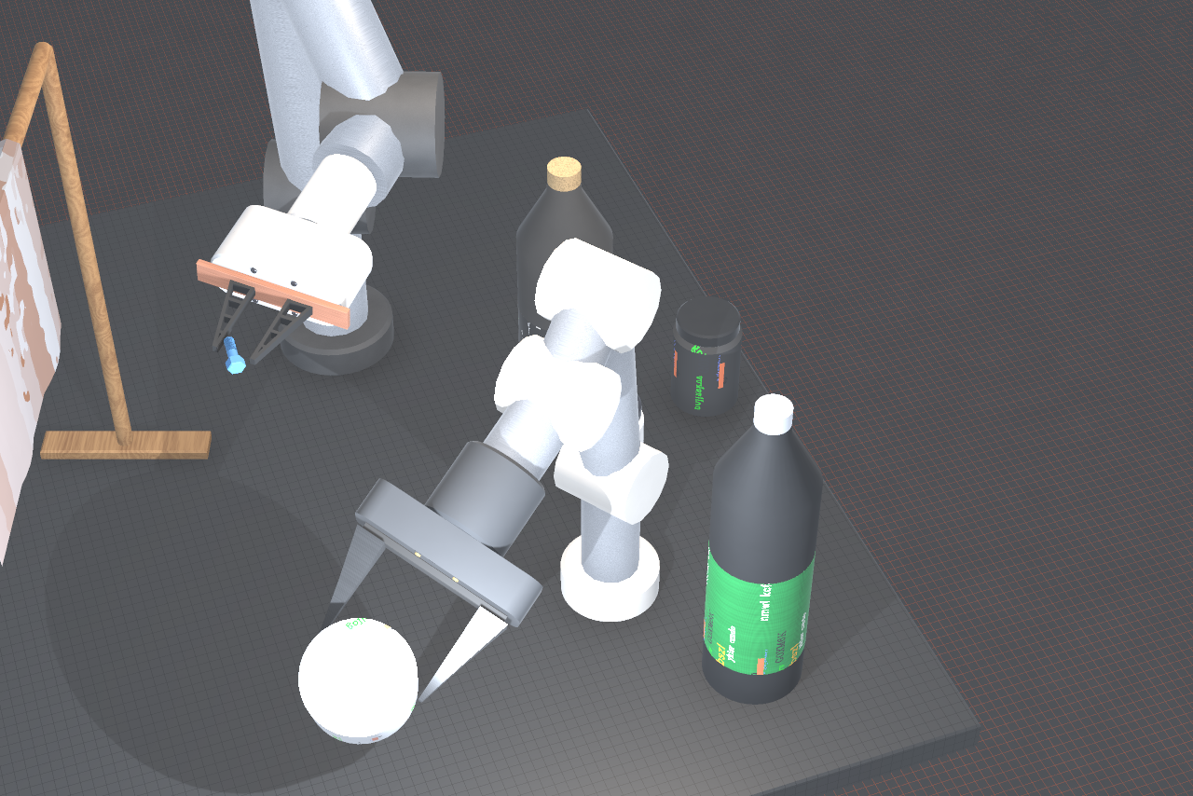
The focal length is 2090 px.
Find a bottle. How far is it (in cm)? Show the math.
Pixel: (761, 558)
Edge pixels: (709, 545), (815, 553)
Span in pixels = sqrt((815 - 709)^2 + (553 - 545)^2) = 106 px
Actual span ≈ 8.6 cm
Depth = focal length * actual span / span in pixels = 2090 * 8.6 / 106 = 169.6 cm
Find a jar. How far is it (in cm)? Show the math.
Pixel: (359, 680)
Edge pixels: (358, 618), (358, 743)
Span in pixels = 743 - 618 = 125 px
Actual span ≈ 9.0 cm
Depth = focal length * actual span / span in pixels = 2090 * 9.0 / 125 = 150.5 cm
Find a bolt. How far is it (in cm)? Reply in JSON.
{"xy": [234, 359], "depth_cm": 157.6}
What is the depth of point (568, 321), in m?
1.61
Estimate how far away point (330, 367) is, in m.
2.09
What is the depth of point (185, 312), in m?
2.17
